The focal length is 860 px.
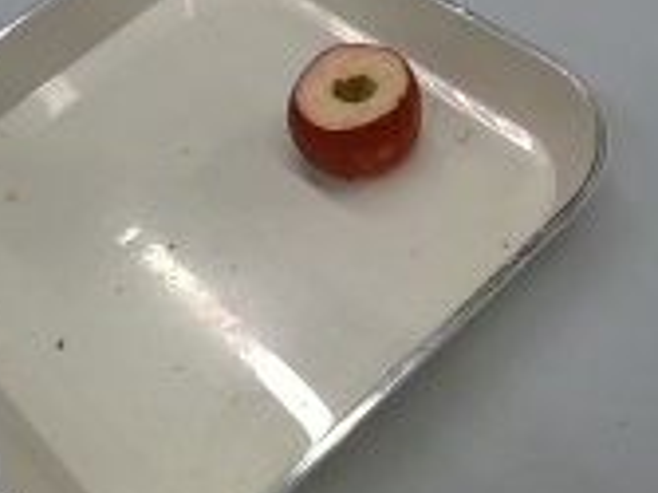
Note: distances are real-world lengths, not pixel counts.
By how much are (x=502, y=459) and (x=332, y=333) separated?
0.143 ft

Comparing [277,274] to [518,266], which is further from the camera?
[277,274]

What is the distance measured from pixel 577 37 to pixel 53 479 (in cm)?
16.6

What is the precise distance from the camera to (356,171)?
7.73 inches

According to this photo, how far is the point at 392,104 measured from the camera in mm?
190

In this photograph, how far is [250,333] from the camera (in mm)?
186

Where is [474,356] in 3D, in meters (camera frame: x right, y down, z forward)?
(0.030, 0.023, 0.179)

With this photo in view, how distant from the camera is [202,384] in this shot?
0.592 feet

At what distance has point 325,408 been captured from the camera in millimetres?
174

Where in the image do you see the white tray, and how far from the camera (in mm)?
(195, 313), 190 mm

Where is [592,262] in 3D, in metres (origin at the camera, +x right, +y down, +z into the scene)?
(0.057, 0.004, 0.188)

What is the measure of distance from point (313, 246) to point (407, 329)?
0.101ft

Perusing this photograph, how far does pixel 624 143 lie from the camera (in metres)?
0.205

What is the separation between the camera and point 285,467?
0.550ft

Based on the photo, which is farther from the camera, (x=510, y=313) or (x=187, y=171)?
(x=187, y=171)

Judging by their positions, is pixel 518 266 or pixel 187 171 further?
pixel 187 171

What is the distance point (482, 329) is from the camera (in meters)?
0.182

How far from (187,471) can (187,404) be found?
0.58 inches
